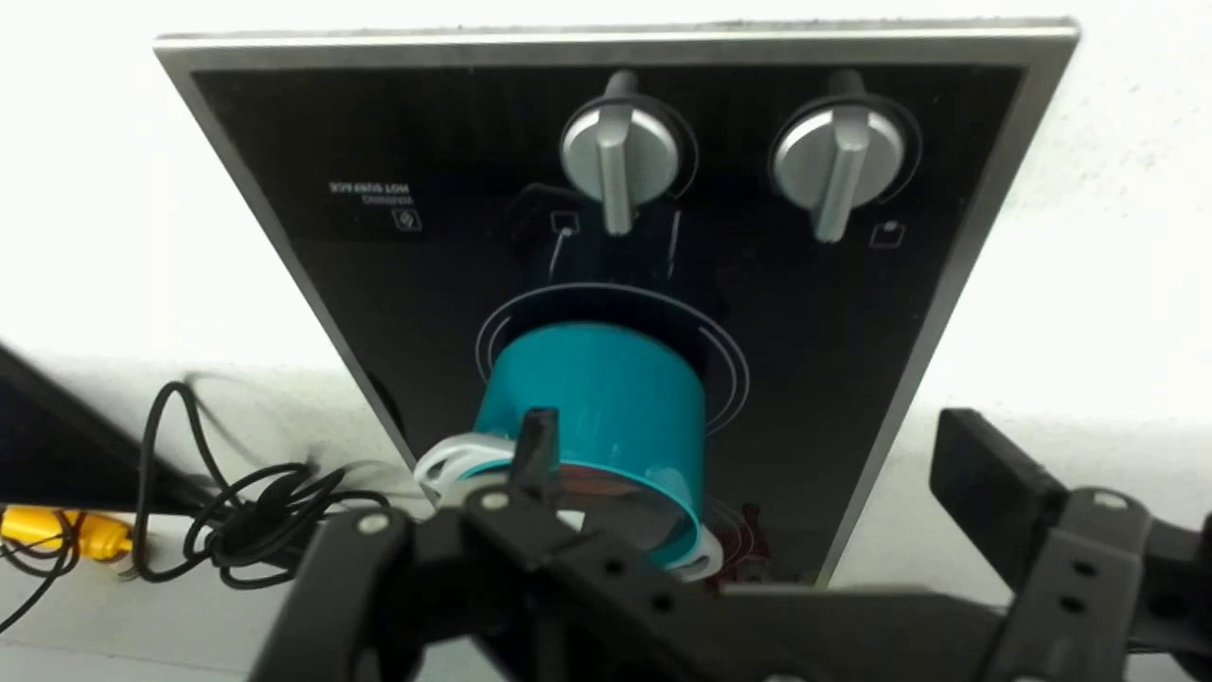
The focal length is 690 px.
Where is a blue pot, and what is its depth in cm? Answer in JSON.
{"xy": [582, 367], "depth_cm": 30.1}
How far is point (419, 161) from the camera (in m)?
0.267
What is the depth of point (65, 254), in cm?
35.2
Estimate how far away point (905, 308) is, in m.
0.291
